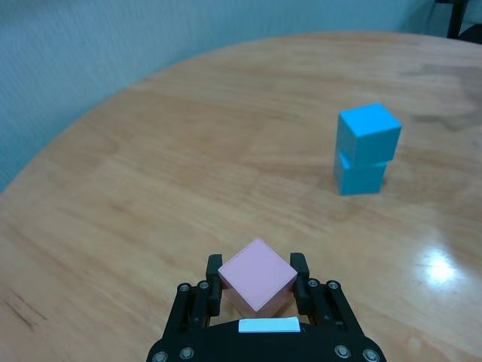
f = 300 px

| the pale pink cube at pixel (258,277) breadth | 3.6 centimetres |
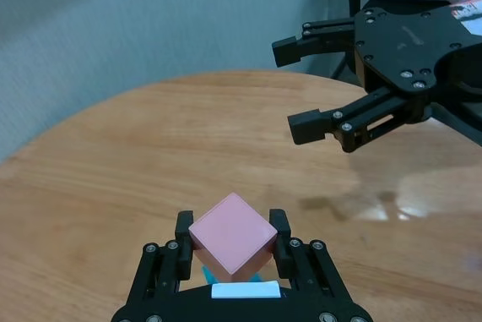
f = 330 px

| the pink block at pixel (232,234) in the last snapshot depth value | 14.9 centimetres |
